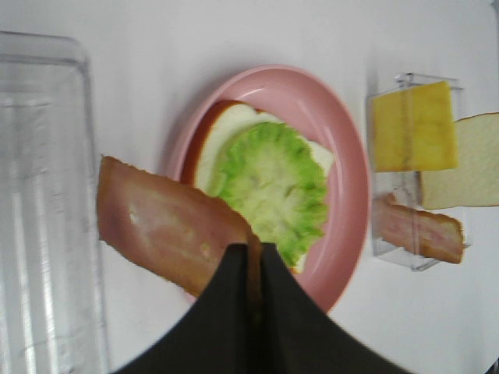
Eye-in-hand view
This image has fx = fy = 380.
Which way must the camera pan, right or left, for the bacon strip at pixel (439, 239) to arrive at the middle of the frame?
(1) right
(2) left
1
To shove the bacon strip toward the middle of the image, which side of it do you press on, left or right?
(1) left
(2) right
2
